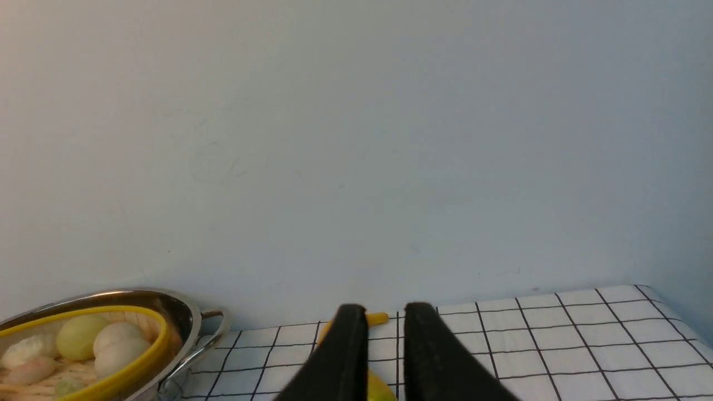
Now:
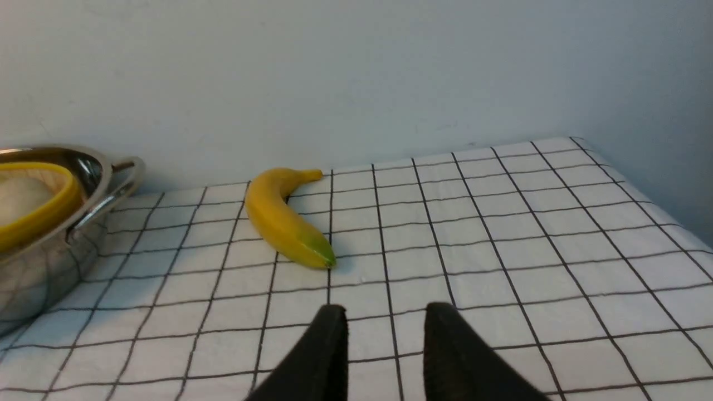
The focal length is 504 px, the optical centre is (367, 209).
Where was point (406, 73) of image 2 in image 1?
[468, 225]
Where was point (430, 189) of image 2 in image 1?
[496, 339]
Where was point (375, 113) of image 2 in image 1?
[439, 260]
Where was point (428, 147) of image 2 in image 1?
[491, 292]
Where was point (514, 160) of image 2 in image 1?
[580, 309]
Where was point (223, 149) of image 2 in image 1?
[297, 292]
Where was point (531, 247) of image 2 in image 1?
out of view
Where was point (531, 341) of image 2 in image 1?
out of view
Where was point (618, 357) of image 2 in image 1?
out of view
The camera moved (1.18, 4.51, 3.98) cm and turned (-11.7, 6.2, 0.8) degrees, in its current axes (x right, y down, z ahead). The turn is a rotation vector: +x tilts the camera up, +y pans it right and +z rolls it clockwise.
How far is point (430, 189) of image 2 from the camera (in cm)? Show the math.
In image 1: (496, 339)
Lens distortion: small
Without the rotation = (496, 339) rotated by (11.7, -6.2, -0.8) degrees = (437, 230)
Parallax in y = 230 − 189 = 41 px
Pixels from centre = 230 − 209 = 21 px
Depth = (focal length × move down − pixels from centre × move ahead) / parallax = (504 × 4.51 − 21 × 3.98) / 41 = (2273.04 − 83.58) / 41 = 2189.46 / 41 = 53.4 cm
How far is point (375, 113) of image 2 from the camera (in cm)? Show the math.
In image 1: (439, 260)
Lens distortion: small
Without the rotation = (439, 260) rotated by (11.7, -6.2, -0.8) degrees = (384, 156)
Parallax in y = 156 − 113 = 43 px
Pixels from centre = 156 − 209 = -53 px
Depth = (focal length × move down − pixels from centre × move ahead) / parallax = (504 × 4.51 − (-53) × 3.98) / 43 = (2273.04 − (-210.94)) / 43 = 2483.98 / 43 = 57.8 cm
